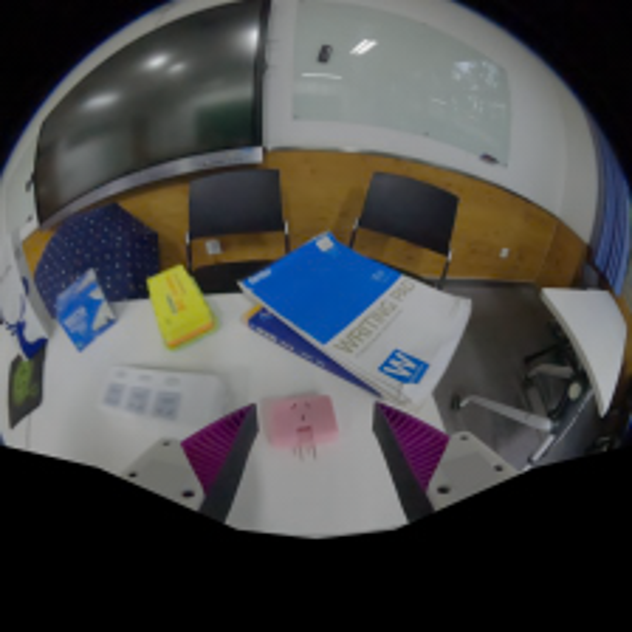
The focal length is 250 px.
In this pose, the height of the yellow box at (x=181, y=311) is 40mm.
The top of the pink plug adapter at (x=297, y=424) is 27mm above the tabletop.
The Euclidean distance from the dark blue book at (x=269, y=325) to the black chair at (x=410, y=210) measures 956mm.
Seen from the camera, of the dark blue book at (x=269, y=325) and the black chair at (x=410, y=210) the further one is the black chair.
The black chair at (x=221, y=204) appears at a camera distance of 947mm.
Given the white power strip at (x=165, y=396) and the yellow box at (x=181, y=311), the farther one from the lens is the yellow box.
